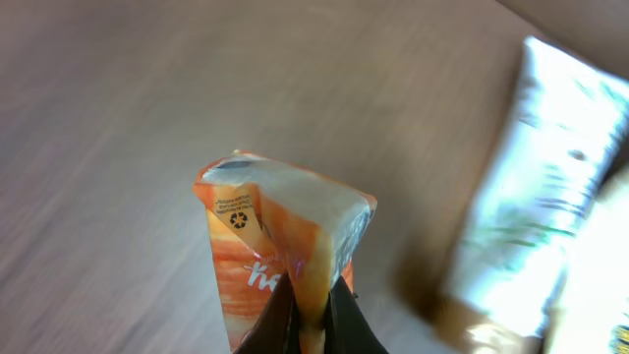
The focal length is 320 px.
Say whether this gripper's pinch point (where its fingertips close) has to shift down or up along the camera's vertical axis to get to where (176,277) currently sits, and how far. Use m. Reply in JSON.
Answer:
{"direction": "down", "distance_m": 0.031}

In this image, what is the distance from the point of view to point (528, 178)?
201 millimetres

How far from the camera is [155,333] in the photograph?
7.86 inches

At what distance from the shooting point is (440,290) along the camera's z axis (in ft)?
0.684

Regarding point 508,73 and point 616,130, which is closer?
point 616,130

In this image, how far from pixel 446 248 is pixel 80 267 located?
242mm

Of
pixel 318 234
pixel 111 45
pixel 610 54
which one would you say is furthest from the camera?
pixel 610 54

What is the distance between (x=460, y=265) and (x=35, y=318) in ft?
0.880

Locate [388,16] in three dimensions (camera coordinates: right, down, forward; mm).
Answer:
(58, -120, 239)

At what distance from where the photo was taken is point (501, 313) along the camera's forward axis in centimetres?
17.9

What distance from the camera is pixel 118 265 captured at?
20.3cm

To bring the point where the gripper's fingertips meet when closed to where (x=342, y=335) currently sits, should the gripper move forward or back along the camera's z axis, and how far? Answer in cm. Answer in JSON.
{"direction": "back", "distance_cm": 3.4}

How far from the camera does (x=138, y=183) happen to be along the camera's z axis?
0.692 feet

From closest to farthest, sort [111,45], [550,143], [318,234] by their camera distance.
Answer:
1. [318,234]
2. [550,143]
3. [111,45]

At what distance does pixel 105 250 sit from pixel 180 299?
0.058 meters

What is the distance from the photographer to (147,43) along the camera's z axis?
22.3 centimetres

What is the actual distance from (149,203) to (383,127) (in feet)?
0.550

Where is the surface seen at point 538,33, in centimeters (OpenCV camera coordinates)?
(17.6, -11.0, 24.6)

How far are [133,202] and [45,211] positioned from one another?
55mm

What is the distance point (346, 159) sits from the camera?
0.223m

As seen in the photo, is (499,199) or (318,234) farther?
(499,199)

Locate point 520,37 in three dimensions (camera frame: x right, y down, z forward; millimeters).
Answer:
(161, -107, 244)

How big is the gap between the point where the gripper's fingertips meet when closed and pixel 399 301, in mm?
141

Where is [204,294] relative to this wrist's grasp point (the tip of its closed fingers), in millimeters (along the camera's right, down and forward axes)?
(-69, 42, 110)

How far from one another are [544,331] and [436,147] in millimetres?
135

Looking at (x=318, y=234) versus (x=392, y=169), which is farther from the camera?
(x=392, y=169)

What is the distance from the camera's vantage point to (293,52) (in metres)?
0.230
